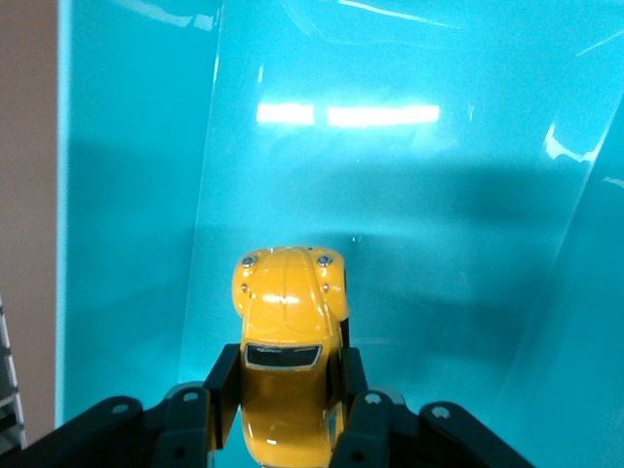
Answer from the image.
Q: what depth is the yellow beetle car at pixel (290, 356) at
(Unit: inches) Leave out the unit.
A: 5.8
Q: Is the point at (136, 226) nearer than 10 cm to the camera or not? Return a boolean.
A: False
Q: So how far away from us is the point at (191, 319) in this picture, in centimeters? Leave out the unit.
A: 28.3
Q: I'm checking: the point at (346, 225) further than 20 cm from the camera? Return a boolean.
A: True
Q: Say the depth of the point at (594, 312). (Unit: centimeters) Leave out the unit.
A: 18.1
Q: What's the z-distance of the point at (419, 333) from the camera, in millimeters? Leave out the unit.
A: 245
